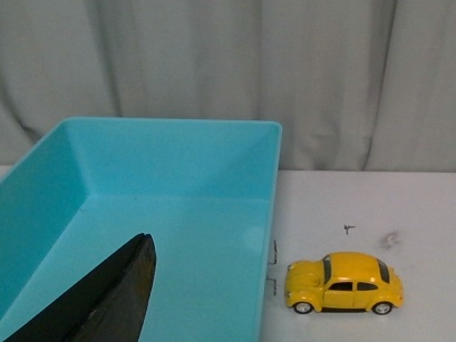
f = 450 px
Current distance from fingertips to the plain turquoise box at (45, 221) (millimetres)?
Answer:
424 millimetres
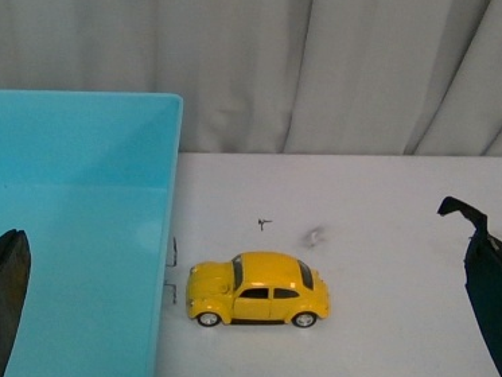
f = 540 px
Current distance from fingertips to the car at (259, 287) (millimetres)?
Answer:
290 millimetres
